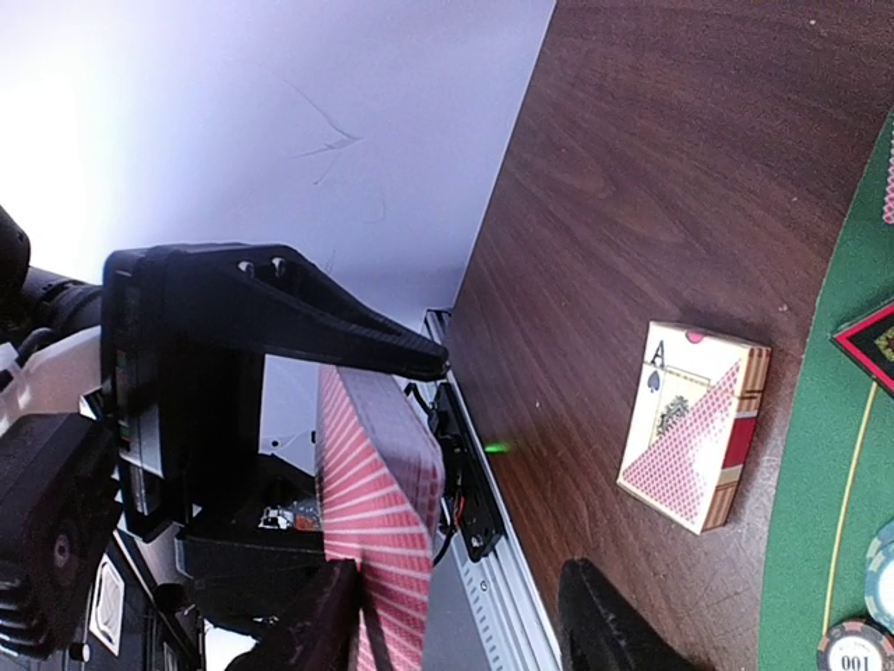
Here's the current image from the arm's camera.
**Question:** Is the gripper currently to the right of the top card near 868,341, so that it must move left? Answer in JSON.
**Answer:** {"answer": false}

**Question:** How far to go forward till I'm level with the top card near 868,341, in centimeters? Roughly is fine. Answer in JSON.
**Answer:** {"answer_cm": 5}

